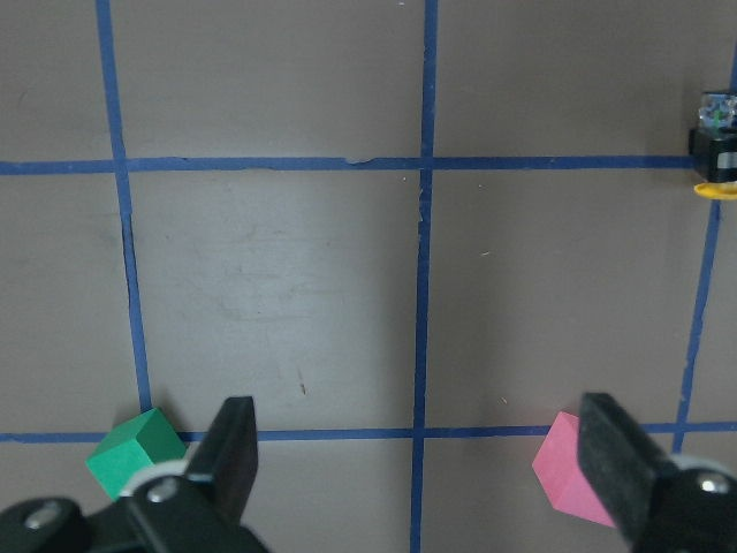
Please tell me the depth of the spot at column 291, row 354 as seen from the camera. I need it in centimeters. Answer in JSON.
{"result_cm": 45.5}
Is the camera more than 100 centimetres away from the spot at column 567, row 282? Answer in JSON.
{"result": false}
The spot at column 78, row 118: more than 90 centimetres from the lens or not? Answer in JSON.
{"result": false}
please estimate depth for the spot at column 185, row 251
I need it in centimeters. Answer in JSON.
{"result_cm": 43.2}
